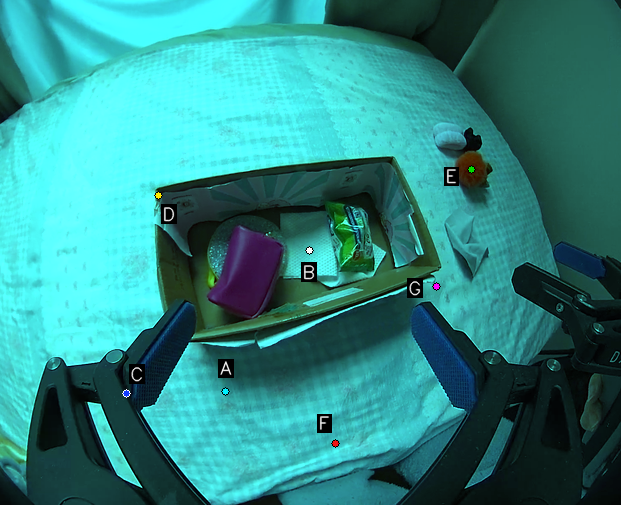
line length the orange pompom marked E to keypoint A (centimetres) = 56
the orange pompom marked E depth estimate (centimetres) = 41
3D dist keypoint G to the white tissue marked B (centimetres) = 22
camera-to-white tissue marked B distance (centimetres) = 36
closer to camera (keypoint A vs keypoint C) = keypoint C
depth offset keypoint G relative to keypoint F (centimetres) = 9
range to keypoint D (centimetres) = 25
